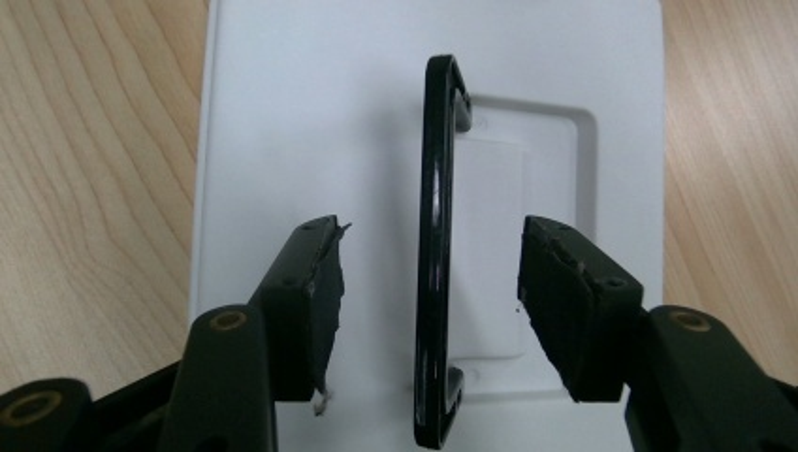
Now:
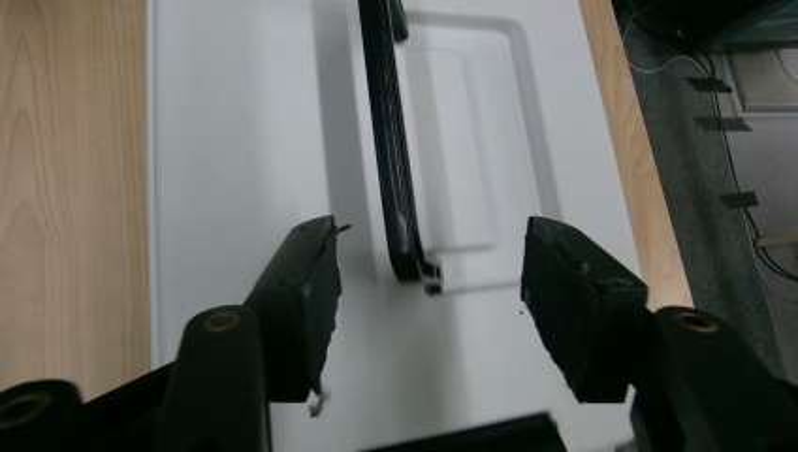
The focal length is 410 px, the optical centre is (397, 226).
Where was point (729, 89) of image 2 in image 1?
out of view
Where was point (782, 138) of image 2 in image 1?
out of view
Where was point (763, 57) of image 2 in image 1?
out of view
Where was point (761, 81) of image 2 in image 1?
out of view
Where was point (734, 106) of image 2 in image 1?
out of view
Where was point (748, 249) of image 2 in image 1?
out of view
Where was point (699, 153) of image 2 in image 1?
out of view
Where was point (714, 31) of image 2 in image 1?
out of view
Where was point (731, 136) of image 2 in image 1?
out of view
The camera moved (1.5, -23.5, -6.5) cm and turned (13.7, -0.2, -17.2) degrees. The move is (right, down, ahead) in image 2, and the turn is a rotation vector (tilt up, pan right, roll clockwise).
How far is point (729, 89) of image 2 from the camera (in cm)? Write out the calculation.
Match in image 1: out of view, so can't triangulate
Estimated depth ≈ 130.7 cm
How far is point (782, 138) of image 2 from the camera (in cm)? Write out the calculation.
Match in image 1: out of view, so can't triangulate
Estimated depth ≈ 133.0 cm
